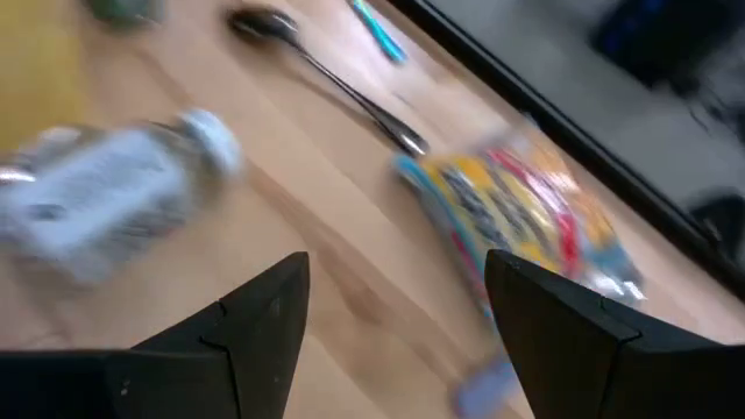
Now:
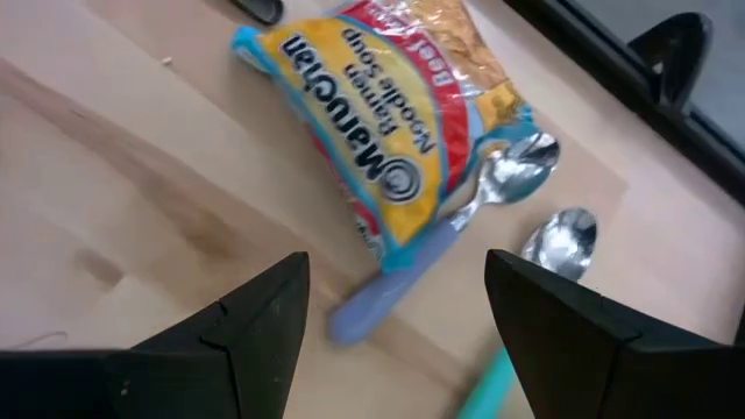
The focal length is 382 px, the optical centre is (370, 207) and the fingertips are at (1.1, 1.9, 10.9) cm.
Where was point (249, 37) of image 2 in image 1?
[412, 164]
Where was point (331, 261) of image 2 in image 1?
[456, 343]
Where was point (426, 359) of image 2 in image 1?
out of view
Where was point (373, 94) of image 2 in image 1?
[510, 215]
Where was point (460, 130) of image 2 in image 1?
[575, 251]
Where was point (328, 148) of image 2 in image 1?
[467, 245]
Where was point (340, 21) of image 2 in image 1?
[483, 161]
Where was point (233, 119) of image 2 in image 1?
[390, 220]
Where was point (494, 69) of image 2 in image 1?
[595, 210]
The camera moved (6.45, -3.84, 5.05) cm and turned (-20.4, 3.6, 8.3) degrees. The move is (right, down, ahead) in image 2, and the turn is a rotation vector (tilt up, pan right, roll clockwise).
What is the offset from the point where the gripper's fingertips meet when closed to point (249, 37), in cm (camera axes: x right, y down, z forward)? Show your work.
Match in image 1: (412, 164)
Lens distortion: small
With the camera's turn undone = (412, 164) rotated by (20.4, -3.6, -8.3) degrees = (373, 10)
Disparity in x = 373 - 249 = 124 px
Pixels from centre = 373 - 370 = 3 px
Depth = (focal length * move right - pixels from centre * move ahead) / disparity = (382 * 6.45 - 3 * 5.05) / 124 = (2463.9 - 15.15) / 124 = 2448.75 / 124 = 19.7 cm
Right of the camera = (x - centre x) * depth / focal length = (249 - 370) * 19.7 / 382 = -6.2 cm
Down from the camera = (y - centre y) * depth / focal length = (37 - 207) * 19.7 / 382 = -8.8 cm
From the fingertips = (right, down, depth) - fingertips = (-6.2, -8.8, 19.7) - (1.1, 1.9, 10.9) = (-7.3, -10.7, 8.8) cm
Between the fingers? no
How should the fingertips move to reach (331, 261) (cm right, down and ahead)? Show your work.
Match in image 1: (456, 343)
Lens distortion: small
With the camera's turn undone = (456, 343) rotated by (20.4, -3.6, -8.3) degrees = (435, 190)
Disparity in x = 435 - 331 = 104 px
Pixels from centre = 435 - 370 = 65 px
Depth = (focal length * move right - pixels from centre * move ahead) / disparity = (382 * 6.45 - 65 * 5.05) / 104 = (2463.9 - 328.25) / 104 = 2135.65 / 104 = 20.5 cm
Right of the camera = (x - centre x) * depth / focal length = (331 - 370) * 20.5 / 382 = -2.1 cm
Down from the camera = (y - centre y) * depth / focal length = (261 - 207) * 20.5 / 382 = 2.9 cm
From the fingertips = (right, down, depth) - fingertips = (-2.1, 2.9, 20.5) - (1.1, 1.9, 10.9) = (-3.2, 1.0, 9.6) cm
Between the fingers? no
